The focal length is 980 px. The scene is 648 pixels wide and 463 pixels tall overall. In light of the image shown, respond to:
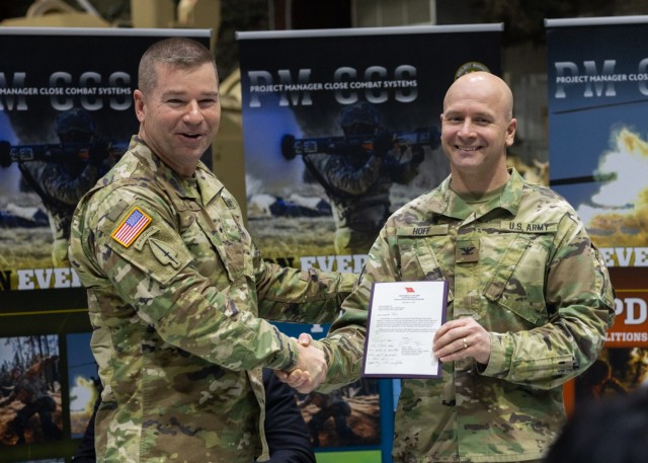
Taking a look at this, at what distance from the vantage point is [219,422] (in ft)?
10.3

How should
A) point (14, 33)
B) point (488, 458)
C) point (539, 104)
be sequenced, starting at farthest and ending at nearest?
point (539, 104), point (14, 33), point (488, 458)

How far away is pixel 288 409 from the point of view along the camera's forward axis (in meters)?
3.96

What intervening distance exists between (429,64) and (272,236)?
1.21m

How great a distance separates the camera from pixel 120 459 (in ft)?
10.1

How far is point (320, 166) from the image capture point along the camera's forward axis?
5094mm

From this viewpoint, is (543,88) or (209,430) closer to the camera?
(209,430)

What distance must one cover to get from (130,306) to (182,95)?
692 millimetres

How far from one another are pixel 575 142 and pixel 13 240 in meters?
2.90

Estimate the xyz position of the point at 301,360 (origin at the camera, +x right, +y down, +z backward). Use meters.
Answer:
(-0.07, 0.41, -3.13)

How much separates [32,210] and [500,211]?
2.78 metres

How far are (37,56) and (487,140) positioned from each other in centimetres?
276

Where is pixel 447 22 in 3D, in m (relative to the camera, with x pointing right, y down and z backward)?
(1.22, -2.07, -9.70)

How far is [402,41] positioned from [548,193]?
85.6 inches

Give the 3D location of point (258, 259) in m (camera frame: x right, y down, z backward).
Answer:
(-0.24, 0.10, -3.54)

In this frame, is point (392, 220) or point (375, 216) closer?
point (392, 220)

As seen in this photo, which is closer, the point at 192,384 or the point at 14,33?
the point at 192,384

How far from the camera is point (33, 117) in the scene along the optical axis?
4906mm

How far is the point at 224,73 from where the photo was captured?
32.2 feet

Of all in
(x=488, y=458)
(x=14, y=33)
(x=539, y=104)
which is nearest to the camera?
(x=488, y=458)

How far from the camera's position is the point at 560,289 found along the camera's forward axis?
2.89 m

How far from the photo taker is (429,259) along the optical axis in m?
3.05

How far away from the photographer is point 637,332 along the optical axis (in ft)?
16.5
